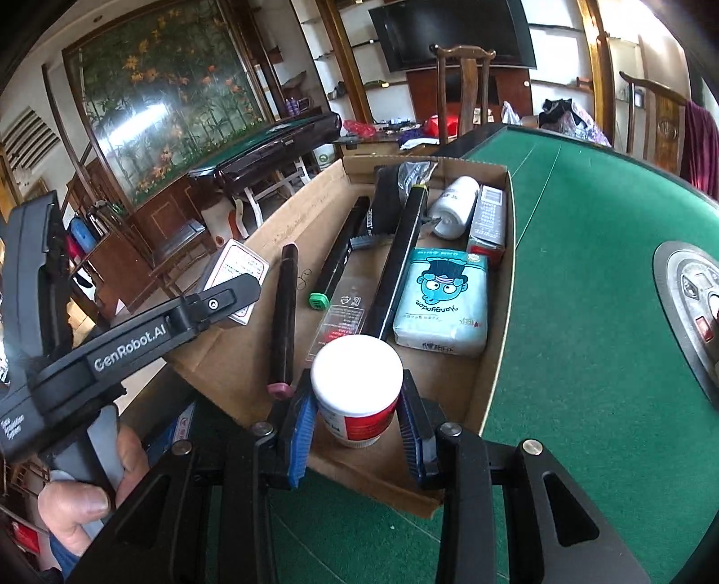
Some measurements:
Depth of the spot at (x=377, y=316) from the viewer? Tell me briefly.
=> Roughly 0.159 m from the viewpoint.
Which is farther out, the small carton at (x=488, y=225) or the tissue pack at (x=443, y=301)? Answer in a sentence.
=> The small carton is further.
What is the distance between the tissue pack at (x=443, y=301) and the white bottle at (x=456, y=205), measured point to point? Tell me briefly.
=> Around 0.093 m.
Check: the spot at (x=243, y=394) nearer than 0.072 m to camera?
=> No.
how far away is the green felt table at (x=584, y=315) from the small white-lidded jar at (x=357, y=389)
Answer in a sentence.
=> The distance is about 0.170 m.
Give me the depth of the white bottle at (x=456, y=205). Answer in a sentence.
=> Its depth is about 0.199 m.
